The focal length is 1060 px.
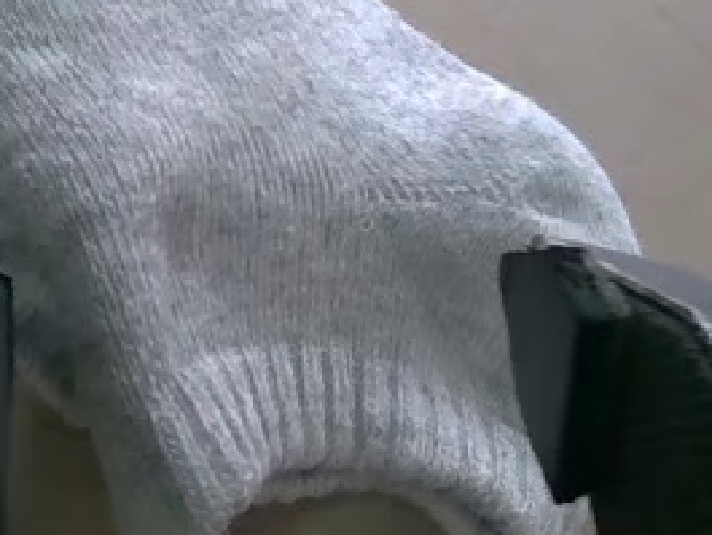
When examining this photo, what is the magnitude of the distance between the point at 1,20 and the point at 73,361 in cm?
3.7

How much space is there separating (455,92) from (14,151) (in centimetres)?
6.2

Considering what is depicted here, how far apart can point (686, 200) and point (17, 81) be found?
99 mm

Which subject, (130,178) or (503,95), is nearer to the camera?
(130,178)

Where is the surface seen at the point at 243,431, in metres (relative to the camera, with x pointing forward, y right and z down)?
(0.110, -0.012, 0.017)

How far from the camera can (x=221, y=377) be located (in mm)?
110

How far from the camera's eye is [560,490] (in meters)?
0.100

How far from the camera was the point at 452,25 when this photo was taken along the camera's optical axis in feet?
0.515

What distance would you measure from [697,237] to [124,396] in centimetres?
9.0

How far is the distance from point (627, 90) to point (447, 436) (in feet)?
0.228

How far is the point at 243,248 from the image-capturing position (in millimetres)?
114

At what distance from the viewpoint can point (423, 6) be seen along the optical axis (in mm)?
157

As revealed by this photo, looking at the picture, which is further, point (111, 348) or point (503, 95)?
point (503, 95)

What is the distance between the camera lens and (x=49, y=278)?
105 millimetres

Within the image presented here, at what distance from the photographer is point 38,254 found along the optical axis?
104 mm

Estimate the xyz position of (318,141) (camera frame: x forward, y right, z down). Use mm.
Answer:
(124, -5, -15)

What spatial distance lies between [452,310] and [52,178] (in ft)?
0.160

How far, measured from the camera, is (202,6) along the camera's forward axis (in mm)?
125

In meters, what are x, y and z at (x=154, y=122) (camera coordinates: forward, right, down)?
(0.110, -0.021, -0.015)

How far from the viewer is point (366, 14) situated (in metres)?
0.145
